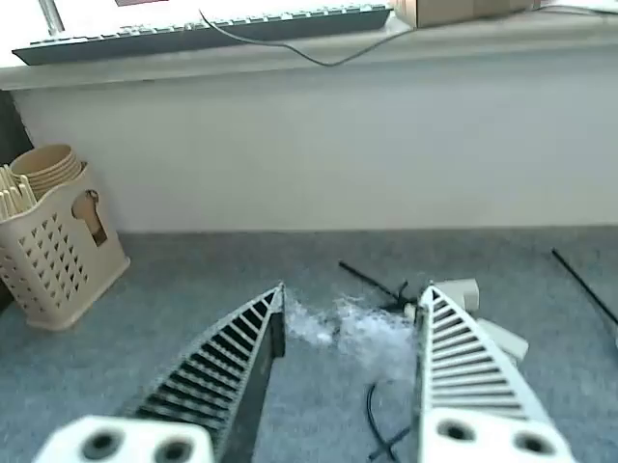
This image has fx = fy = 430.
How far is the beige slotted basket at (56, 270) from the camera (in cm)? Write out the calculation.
Real size ≈ 14.3 cm
Edge pixels: (33, 208), (95, 300)
Size in pixels = √((95 − 33)² + (300 − 208)²) = 111 px
Depth = focal length × real size ÷ size in pixels = 430 × 14.3 ÷ 111 = 55.4 cm
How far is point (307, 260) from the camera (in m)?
0.593
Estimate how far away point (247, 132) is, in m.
0.585
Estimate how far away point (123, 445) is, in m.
0.071
